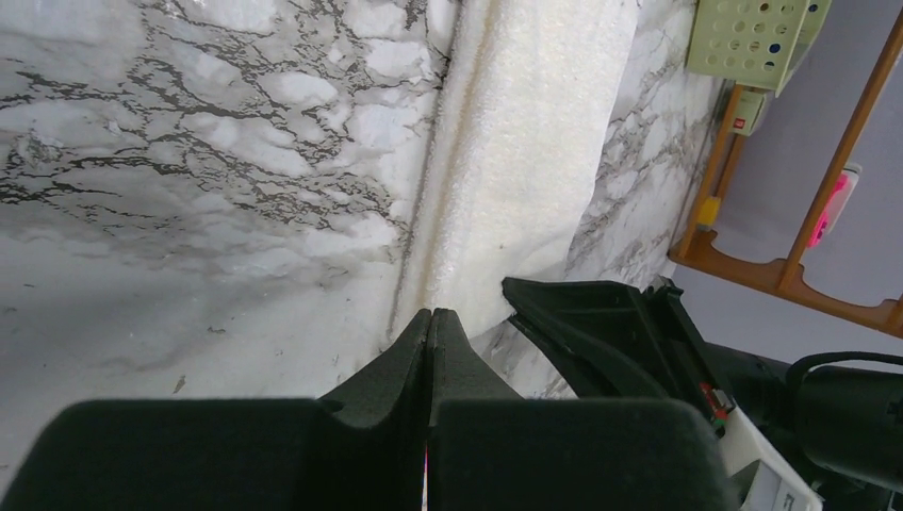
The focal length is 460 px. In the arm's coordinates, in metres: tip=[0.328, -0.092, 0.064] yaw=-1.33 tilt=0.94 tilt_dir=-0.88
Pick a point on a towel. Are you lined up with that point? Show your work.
Towel: pixel (540, 52)
Spot straight below the gripper: (329, 266)
Offset right in the picture ≈ 0.124 m
Offset up in the picture ≈ 0.068 m
Picture right, in the arm's axes = (cos(yaw), sin(yaw)) = (cos(-1.33), sin(-1.33)) = (0.238, -0.971)
Picture up, in the arm's axes = (-sin(yaw), cos(yaw)) = (0.971, 0.238)
Move = offset right × picture right + offset up × picture up = 0.124 × (0.238, -0.971) + 0.068 × (0.971, 0.238) = (0.096, -0.104) m
Goal = tip + move = (0.328, -0.092) + (0.096, -0.104) = (0.424, -0.196) m
Distance to move = √(0.096² + (-0.104)²) = 0.142 m
Lined up (within 0.02 m)? 0.142 ≥ 0.02, so no
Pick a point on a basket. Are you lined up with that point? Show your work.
Basket: pixel (748, 31)
Spot straight below the gripper: (329, 266)
Offset right in the picture ≈ 0.408 m
Offset up in the picture ≈ 0.070 m
Picture right, in the arm's axes = (cos(yaw), sin(yaw)) = (cos(-1.33), sin(-1.33)) = (0.238, -0.971)
Picture up, in the arm's axes = (-sin(yaw), cos(yaw)) = (0.971, 0.238)
Move = offset right × picture right + offset up × picture up = 0.408 × (0.238, -0.971) + 0.070 × (0.971, 0.238) = (0.165, -0.380) m
Goal = tip + move = (0.328, -0.092) + (0.165, -0.380) = (0.493, -0.472) m
Distance to move = √(0.165² + (-0.380)²) = 0.414 m
Lined up (within 0.02 m)? 0.414 ≥ 0.02, so no
